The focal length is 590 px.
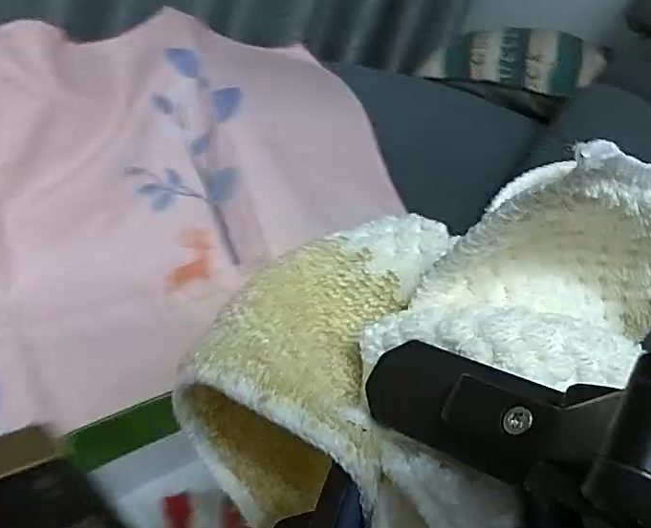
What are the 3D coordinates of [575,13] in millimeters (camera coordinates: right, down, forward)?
(530, -577, 1151)

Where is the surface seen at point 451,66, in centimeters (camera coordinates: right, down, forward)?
(21.3, -35.8, 99.9)

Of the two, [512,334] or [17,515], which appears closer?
[512,334]

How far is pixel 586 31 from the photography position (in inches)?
44.82

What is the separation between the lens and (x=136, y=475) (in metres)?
0.330

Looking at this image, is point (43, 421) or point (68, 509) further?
point (43, 421)

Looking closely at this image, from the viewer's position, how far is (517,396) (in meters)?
0.084

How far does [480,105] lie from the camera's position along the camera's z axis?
958mm

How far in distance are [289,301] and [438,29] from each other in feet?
4.370

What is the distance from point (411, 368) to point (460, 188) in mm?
778

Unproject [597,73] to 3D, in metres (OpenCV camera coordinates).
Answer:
(0.472, -0.356, 0.940)

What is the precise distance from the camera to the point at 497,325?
11.0cm

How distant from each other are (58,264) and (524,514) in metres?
0.490

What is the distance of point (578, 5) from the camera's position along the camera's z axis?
1.141 meters

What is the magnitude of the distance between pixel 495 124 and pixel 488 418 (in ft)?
3.028

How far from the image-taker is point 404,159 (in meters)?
0.792

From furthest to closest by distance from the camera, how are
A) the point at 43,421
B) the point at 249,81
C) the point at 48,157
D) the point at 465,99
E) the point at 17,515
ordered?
the point at 465,99, the point at 249,81, the point at 48,157, the point at 43,421, the point at 17,515

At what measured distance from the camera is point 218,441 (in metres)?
0.130

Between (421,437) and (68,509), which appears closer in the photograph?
(421,437)

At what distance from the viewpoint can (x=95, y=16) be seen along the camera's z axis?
2.854ft

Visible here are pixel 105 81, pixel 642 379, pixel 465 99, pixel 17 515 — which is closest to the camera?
pixel 642 379

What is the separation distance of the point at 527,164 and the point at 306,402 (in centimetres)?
79.8

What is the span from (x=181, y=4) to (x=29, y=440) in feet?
2.887
